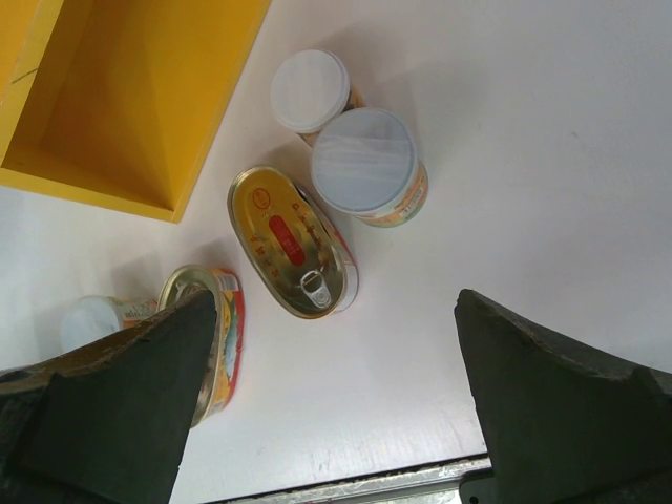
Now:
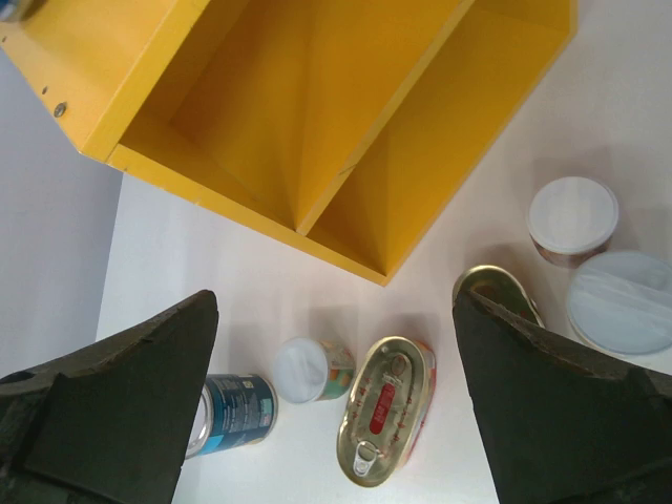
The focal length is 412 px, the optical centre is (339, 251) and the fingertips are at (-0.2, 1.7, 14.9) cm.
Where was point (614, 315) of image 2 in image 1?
[352, 175]
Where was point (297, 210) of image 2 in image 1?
out of view
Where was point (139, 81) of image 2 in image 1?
out of view
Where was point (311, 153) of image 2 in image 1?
out of view
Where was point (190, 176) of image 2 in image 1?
out of view
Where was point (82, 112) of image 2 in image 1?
out of view
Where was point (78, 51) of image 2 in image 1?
out of view
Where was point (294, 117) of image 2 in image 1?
out of view
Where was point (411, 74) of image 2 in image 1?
out of view
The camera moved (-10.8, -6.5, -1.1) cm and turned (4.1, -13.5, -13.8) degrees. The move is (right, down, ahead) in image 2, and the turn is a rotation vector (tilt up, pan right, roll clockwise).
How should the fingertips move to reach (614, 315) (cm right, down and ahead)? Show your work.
In image 1: (352, 175)
Lens distortion: small
Corrected for the turn = (352, 175) rotated by (-4.1, 13.5, 13.8) degrees = (465, 220)
Parallax in x = 465 − 614 = -149 px
Pixels from centre = 465 − 339 = 126 px
Depth = (focal length × move right − pixels from centre × move ahead) / parallax = (412 × (-10.8) − 126 × (-1.1)) / (-149) = (-4449.6 − (-138.6)) / (-149) = -4311 / (-149) = 28.9 cm
Right of the camera ≈ 19.6 cm
Down from the camera ≈ 4.5 cm
From the fingertips = (right, down, depth) − fingertips = (19.6, 4.5, 28.9) − (-0.2, 1.7, 14.9) = (19.8, 2.8, 14.0) cm
Is that point where the fingertips would close? no
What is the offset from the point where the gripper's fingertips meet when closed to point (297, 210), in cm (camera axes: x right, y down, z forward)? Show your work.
In image 1: out of view, so can't triangulate
Depth by eye ≈ 31.8 cm
Right of the camera = (x − centre x) × depth / focal length = (297 − 339) × 31.8 / 412 = -3.2 cm
Down from the camera = (y − centre y) × depth / focal length = (210 − 251) × 31.8 / 412 = -3.2 cm
From the fingertips = (right, down, depth) − fingertips = (-3.2, -3.2, 31.8) − (-0.2, 1.7, 14.9) = (-3.0, -4.9, 16.9) cm
Is that point where the fingertips would close? no
